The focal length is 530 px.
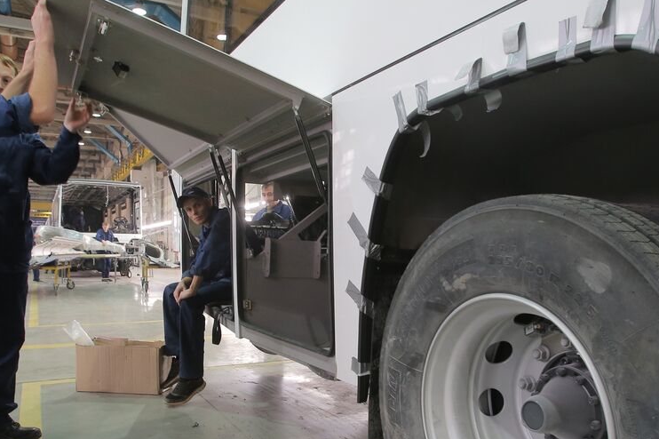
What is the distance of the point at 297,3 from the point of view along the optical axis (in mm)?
2414

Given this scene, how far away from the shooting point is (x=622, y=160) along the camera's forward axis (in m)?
1.79

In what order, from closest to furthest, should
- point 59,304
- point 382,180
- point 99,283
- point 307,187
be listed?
point 382,180 < point 307,187 < point 59,304 < point 99,283

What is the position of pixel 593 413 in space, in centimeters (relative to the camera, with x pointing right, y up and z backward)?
(61, -45, -117)

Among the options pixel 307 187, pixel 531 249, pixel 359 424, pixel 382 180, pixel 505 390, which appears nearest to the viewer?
pixel 531 249

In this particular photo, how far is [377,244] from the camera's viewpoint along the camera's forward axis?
1734 mm

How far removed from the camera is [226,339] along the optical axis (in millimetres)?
5708

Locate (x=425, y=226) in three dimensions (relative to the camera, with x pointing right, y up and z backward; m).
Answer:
(0.35, -0.03, -1.93)

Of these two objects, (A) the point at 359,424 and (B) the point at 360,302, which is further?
(A) the point at 359,424

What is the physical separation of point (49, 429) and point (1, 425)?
266 millimetres

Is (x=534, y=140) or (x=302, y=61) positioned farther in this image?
(x=302, y=61)

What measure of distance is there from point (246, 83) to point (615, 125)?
131 cm

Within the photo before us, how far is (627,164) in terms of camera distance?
1.79 m

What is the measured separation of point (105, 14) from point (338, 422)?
7.48ft

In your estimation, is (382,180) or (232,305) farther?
(232,305)

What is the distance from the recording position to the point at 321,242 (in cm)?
241

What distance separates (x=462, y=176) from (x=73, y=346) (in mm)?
4699

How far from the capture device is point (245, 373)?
4.10 meters

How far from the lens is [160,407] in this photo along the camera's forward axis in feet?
10.4

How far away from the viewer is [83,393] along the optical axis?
3.49 metres

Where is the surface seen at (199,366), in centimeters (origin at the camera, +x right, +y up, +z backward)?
(-78, -90, -313)

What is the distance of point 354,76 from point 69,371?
11.5 ft

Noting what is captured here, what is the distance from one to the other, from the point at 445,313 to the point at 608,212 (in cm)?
45
